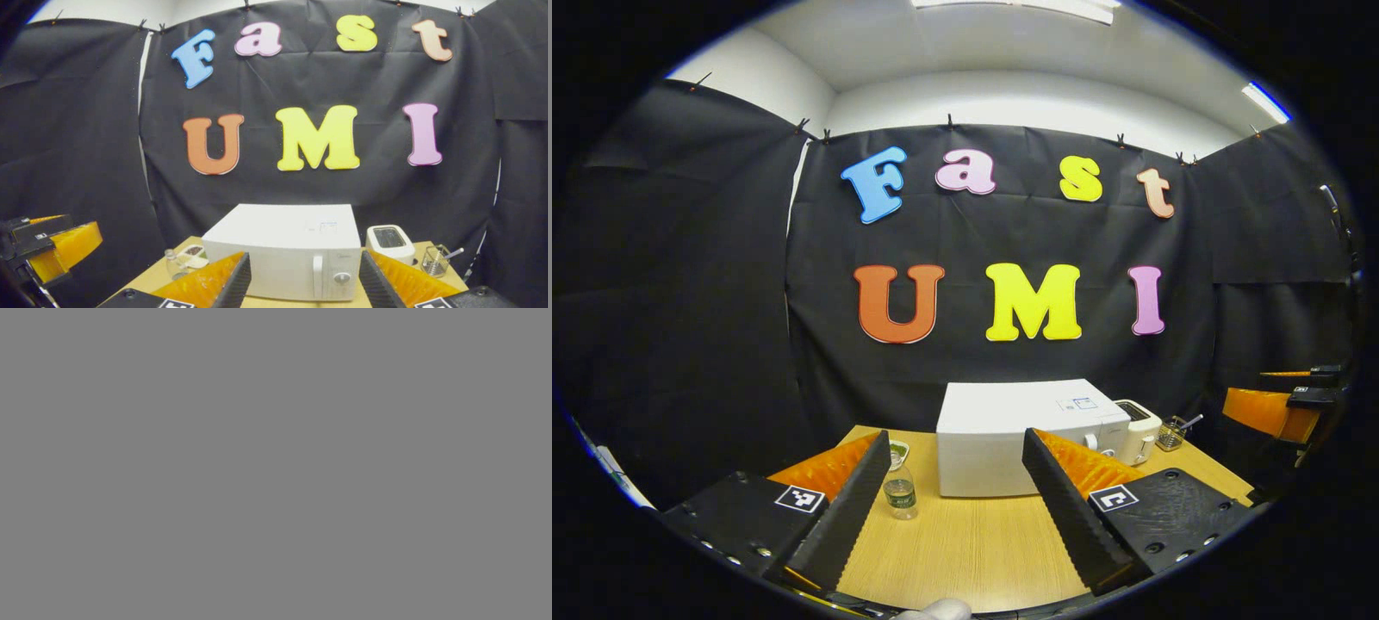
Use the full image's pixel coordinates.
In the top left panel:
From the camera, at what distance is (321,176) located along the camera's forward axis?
94.4 cm

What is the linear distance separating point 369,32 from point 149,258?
1.75 meters

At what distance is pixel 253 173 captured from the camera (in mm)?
997

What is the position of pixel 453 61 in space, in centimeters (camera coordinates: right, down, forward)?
(84.6, -54.9, 71.3)

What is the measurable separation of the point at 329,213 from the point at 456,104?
0.83m

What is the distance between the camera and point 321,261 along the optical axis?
442mm

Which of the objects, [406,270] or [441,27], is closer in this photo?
[406,270]

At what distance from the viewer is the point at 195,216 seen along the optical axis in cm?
105.2

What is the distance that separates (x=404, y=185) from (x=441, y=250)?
1.242 ft

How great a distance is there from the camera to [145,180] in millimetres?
1049

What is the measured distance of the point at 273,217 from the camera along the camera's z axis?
64.1cm

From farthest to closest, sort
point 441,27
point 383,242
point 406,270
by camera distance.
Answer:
point 441,27, point 383,242, point 406,270

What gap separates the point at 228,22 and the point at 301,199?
3.594 feet

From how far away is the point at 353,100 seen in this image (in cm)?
89.5

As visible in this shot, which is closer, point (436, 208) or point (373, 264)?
point (373, 264)

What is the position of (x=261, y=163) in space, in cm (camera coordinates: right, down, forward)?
(-5.8, 5.0, 99.0)

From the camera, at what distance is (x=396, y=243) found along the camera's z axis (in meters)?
0.53

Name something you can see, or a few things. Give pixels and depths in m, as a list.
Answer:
- white microwave (284, 250): 0.471 m
- white toaster (390, 241): 0.554 m
- utensil (435, 259): 0.496 m
